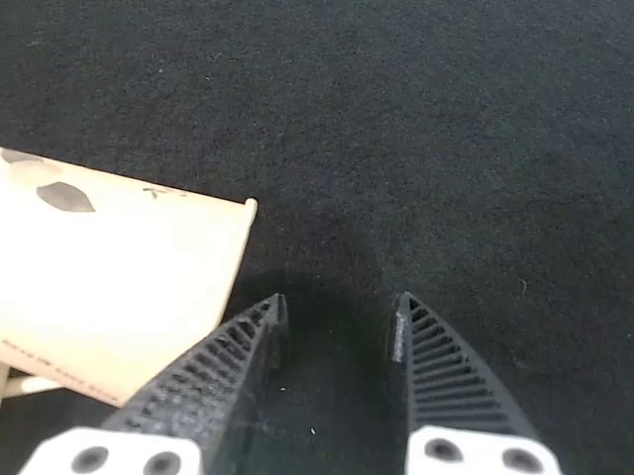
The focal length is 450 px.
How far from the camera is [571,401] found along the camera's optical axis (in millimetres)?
156

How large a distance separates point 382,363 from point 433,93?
120 mm

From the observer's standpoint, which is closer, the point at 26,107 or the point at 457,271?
the point at 457,271

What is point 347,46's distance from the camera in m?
0.217

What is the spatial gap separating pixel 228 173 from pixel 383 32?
10.3cm

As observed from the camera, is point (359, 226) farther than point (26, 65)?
No

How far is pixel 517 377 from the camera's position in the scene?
0.159 metres

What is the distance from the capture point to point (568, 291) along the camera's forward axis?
0.168 metres

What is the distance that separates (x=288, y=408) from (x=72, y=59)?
0.196 meters

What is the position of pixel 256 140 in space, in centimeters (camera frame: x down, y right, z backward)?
(-4.1, -2.5, -20.1)

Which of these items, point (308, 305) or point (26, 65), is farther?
point (26, 65)

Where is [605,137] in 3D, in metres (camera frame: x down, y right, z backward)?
(-0.040, 0.124, -0.190)

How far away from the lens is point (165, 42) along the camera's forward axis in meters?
0.226

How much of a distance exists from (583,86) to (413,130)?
0.257 feet

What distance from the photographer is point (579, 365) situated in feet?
0.522

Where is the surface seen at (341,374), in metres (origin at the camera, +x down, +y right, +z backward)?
(0.052, 0.011, -0.164)

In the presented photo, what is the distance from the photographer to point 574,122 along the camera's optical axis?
0.634ft

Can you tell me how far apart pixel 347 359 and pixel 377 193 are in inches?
2.68

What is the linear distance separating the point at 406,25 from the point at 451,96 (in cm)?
4.6

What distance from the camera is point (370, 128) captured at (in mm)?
199

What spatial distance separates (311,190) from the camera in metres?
0.189
